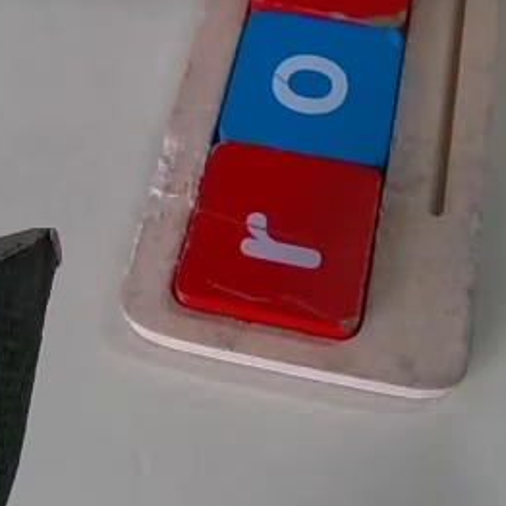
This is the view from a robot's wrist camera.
What depth does the camera see the tile at (279, 240) at?
(A) 261 millimetres (B) 127 millimetres

B

Find the true width of the blue block at (313, 82).
(A) 30 millimetres (B) 18 millimetres

A

What does the tile at (279, 240) measure across?
(A) 18 millimetres (B) 30 millimetres (C) 51 millimetres

B

What distance separates the blue block at (313, 82) from the camera?
(A) 271 millimetres (B) 73 millimetres (C) 525 millimetres (D) 141 millimetres

D

